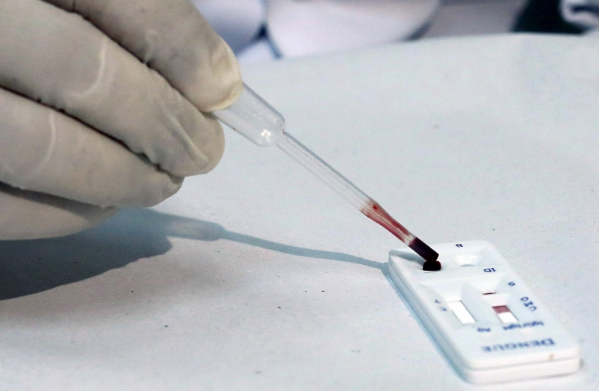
What distance separates the rapid test cassette from the camera (cm)? 23.1 centimetres
From where this photo was taken, how far away is the plastic pipette at x=275, y=133 (cm)? 25.2 centimetres
From the rapid test cassette at x=484, y=315, how far is the plastic pipette at x=275, y=133 (cm)? 7.5 centimetres
